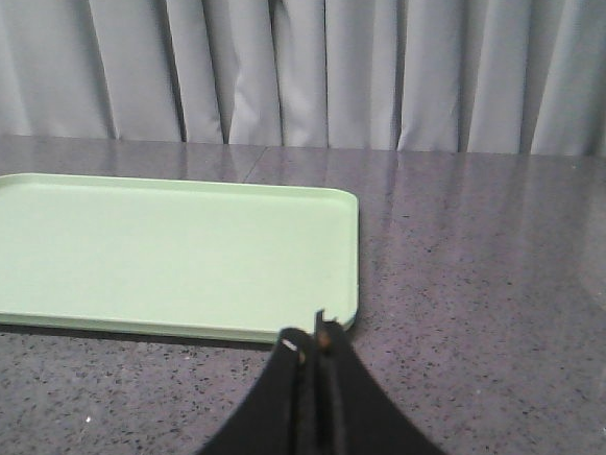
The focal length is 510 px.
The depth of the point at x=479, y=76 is 68.4 cm.
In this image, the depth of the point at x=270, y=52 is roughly 72.3 cm.
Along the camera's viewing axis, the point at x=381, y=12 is 66.4 cm out.
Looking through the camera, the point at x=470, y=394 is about 25.3 cm away.
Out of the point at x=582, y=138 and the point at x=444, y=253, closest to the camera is the point at x=444, y=253.
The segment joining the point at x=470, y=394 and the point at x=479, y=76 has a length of 53.9 cm.
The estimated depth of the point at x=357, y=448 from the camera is 6.9 cm.
